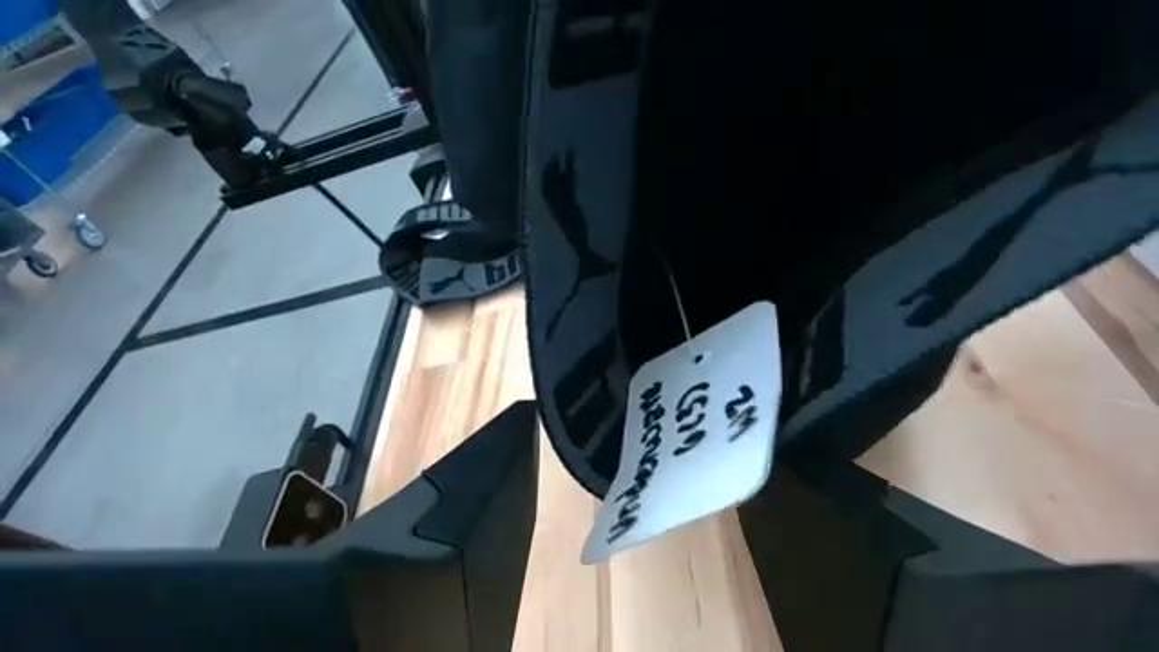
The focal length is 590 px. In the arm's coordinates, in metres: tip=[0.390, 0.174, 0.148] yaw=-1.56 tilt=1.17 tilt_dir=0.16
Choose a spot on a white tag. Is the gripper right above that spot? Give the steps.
White tag: at (727, 469)
Going straight down, the gripper lands: below the image
Gap right in the image ~ 0.016 m
Gap up in the image ~ -0.021 m, after correcting for the viewing angle (in raw pixels, the point is above the landing spot)
Image right, in the arm's axes = (cos(yaw), sin(yaw)) = (cos(-1.56), sin(-1.56)) = (0.011, -1.000)
Image up, in the arm's axes = (-sin(yaw), cos(yaw)) = (1.000, 0.011)
Move = gap right * image right + gap up * image up = 0.016 * (0.011, -1.000) + (-0.021) * (1.000, 0.011) = (-0.021, -0.016) m
Goal = tip + move = (0.390, 0.174) + (-0.021, -0.016) = (0.369, 0.158) m
Distance to move = sqrt((-0.021)**2 + (-0.016)**2) = 0.026 m
Lined up (within 0.02 m)? 0.026 >= 0.02, so no
